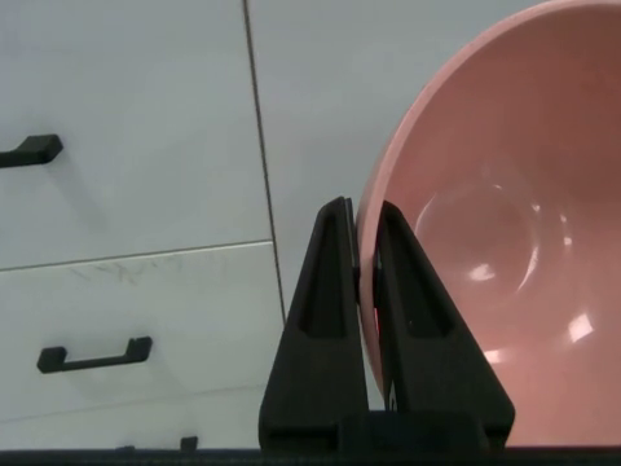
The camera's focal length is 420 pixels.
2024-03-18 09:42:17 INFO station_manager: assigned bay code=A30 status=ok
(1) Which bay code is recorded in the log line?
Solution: The bay code is A30.
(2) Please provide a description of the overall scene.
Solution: A black gripper is holding a pink bowl by its rim, with the bowl filling much of the right side of the view. Behind it are white cabinet or drawer fronts with black handles.
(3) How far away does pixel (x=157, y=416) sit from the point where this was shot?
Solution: 53 centimetres.
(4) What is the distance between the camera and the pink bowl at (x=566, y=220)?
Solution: 17 centimetres.
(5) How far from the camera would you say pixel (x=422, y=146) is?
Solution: 14 centimetres.
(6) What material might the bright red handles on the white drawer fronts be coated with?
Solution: The handles on the white drawer fronts are black, not bright red.
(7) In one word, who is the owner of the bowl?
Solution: Unknown
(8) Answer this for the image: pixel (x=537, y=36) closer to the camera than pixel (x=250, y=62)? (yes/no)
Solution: Yes.
